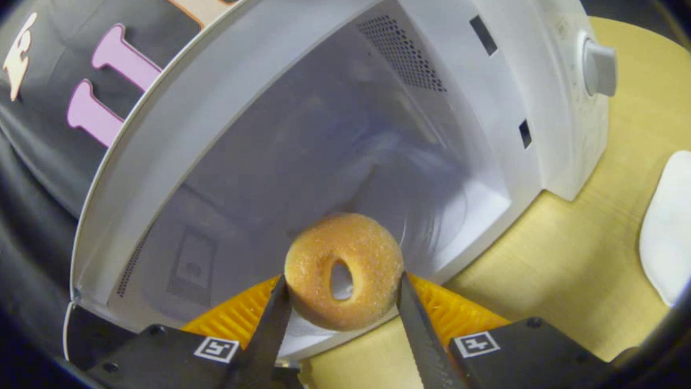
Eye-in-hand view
The camera is separated from point x=299, y=169 by 0.363 m.
From the lens, point x=423, y=234 is about 0.212 m away.
Comparing point x=420, y=29 with point x=462, y=155, the nearer to the camera is point x=420, y=29.
